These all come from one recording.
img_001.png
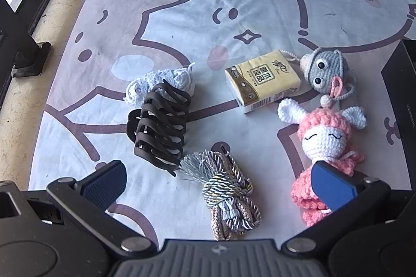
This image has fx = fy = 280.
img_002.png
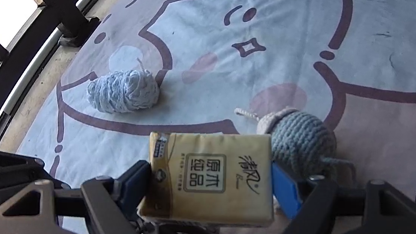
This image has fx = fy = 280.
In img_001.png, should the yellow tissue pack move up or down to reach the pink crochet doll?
down

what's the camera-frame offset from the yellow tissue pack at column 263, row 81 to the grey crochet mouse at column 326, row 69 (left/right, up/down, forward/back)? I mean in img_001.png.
right: 7.1 cm, up: 1.3 cm, back: 1.7 cm

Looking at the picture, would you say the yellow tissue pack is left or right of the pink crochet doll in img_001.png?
left

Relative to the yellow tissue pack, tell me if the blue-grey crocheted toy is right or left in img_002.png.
right

